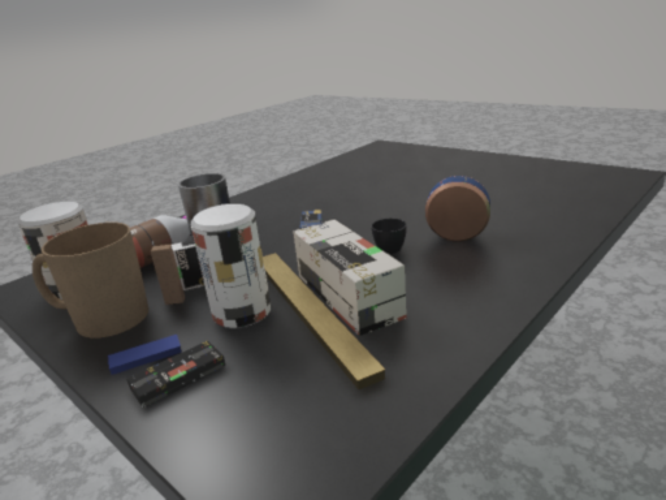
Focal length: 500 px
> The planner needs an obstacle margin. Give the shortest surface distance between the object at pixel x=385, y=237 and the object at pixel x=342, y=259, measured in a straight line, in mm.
Approx. 54 millimetres
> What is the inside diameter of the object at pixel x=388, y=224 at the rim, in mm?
Approx. 45 millimetres
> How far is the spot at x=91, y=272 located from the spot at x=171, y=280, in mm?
Approx. 95 millimetres
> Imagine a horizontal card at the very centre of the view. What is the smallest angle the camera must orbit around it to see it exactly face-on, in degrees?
Approx. 65°
